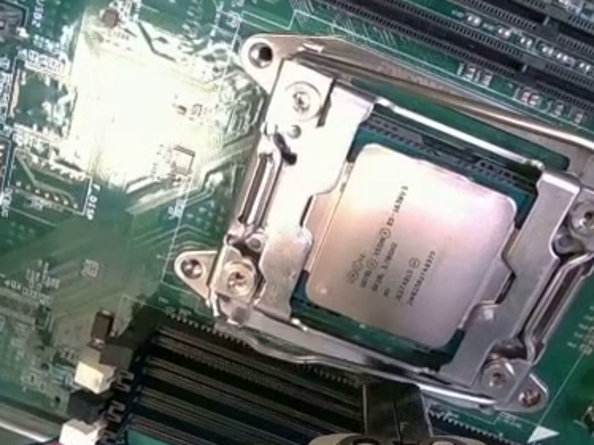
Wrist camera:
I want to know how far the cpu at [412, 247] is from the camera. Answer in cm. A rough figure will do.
Approx. 14 cm.
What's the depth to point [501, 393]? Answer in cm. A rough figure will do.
Approx. 15 cm.
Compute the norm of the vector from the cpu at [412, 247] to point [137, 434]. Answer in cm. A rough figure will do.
Approx. 9 cm.
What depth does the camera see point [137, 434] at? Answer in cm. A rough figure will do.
Approx. 18 cm.
